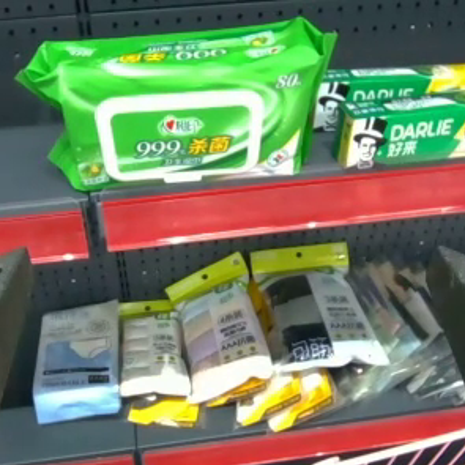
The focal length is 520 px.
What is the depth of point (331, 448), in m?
0.737
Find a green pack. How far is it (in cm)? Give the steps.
Pixel: (183, 104)
Opposite edges: (173, 35), (188, 181)
Size in the image = √((188 − 173)² + (181 − 35)²) = 147 px
Actual size ≈ 10.4 cm
Distance = focal length × actual size / size in the image = 520 × 10.4 / 147 = 36.8 cm
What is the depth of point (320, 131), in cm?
45.0
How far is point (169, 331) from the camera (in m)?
0.791
